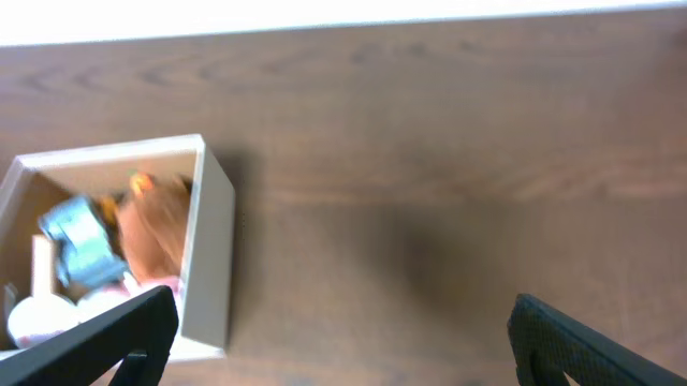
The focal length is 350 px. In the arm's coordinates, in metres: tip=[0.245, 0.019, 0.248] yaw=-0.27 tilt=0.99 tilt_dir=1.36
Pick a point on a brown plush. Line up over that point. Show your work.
Brown plush: pixel (154, 210)
Going straight down, the gripper lands at: (365, 381)
Gap right in the image ≈ -0.182 m
Gap up in the image ≈ 0.127 m
Image right, in the arm's axes = (cos(yaw), sin(yaw)) = (cos(-0.27), sin(-0.27)) = (0.964, -0.267)
Image up, in the arm's axes = (-sin(yaw), cos(yaw)) = (0.267, 0.964)
Move = gap right · image right + gap up · image up = -0.182 · (0.964, -0.267) + 0.127 · (0.267, 0.964) = (-0.142, 0.171) m
Goal = tip + move = (0.245, 0.019) + (-0.142, 0.171) = (0.103, 0.190) m
Length of the move = √((-0.142)² + 0.171²) = 0.222 m
Lined up before moving (within 0.02 m)? 0.222 ≥ 0.02, so no
